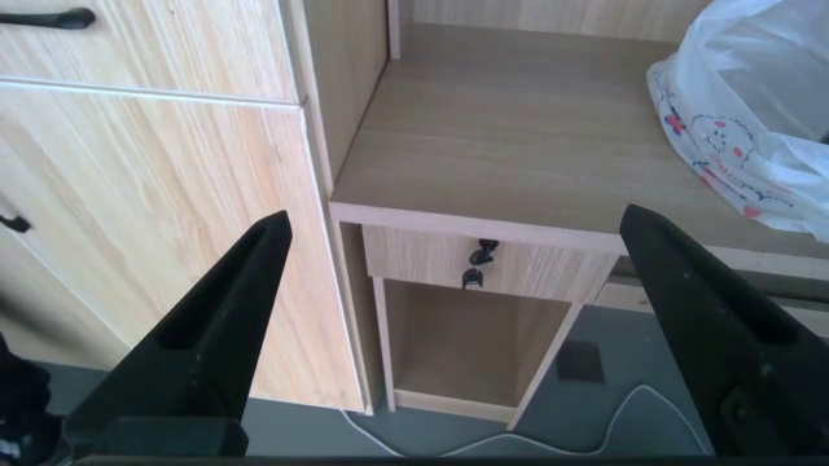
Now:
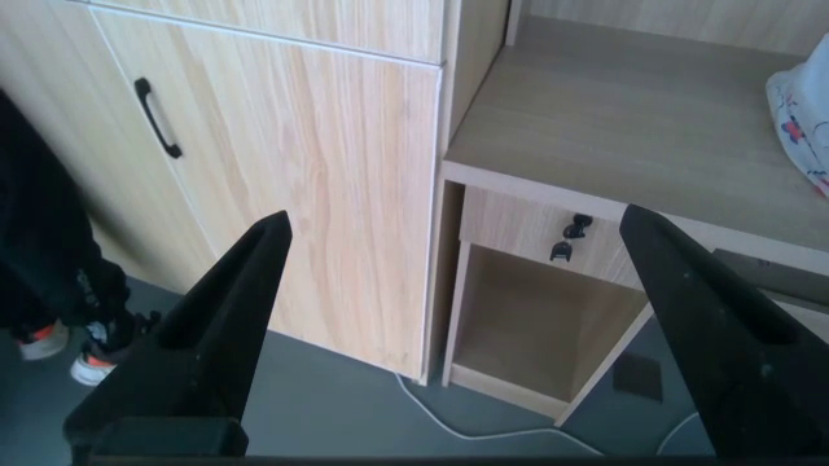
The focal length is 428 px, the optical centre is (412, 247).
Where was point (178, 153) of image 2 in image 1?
[25, 226]
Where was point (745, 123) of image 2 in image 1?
[633, 117]
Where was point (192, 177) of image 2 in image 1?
[52, 249]
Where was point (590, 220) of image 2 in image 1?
[495, 244]
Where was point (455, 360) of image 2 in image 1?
[396, 386]
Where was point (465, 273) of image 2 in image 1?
[385, 306]
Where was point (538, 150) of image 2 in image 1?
[431, 175]
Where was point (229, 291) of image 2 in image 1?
on the gripper
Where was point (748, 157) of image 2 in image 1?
[639, 154]
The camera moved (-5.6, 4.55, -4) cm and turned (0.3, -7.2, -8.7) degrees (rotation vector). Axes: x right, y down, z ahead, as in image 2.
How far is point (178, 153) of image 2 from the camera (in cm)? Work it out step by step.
Same point in image 1: (25, 226)
Lens distortion: small
Without the rotation = (25, 226) rotated by (-0.3, 7.2, 8.7) degrees = (120, 181)
Shift in x = 120 − 178 = -58 px
Pixels from centre = 120 − 412 = -292 px
Depth = (focal length × move right − pixels from centre × move ahead) ÷ shift = (428 × (-5.6) − (-292) × (-4)) ÷ (-58) = (-2396.8 − 1168) ÷ (-58) = -3564.8 ÷ (-58) = 61.5 cm
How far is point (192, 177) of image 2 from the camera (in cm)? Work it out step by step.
Same point in image 1: (52, 249)
Lens distortion: small
Without the rotation = (52, 249) rotated by (-0.3, 7.2, 8.7) degrees = (139, 205)
Shift in x = 139 − 192 = -53 px
Pixels from centre = 139 − 412 = -273 px
Depth = (focal length × move right − pixels from centre × move ahead) ÷ shift = (428 × (-5.6) − (-273) × (-4)) ÷ (-53) = (-2396.8 − 1092) ÷ (-53) = -3488.8 ÷ (-53) = 65.8 cm
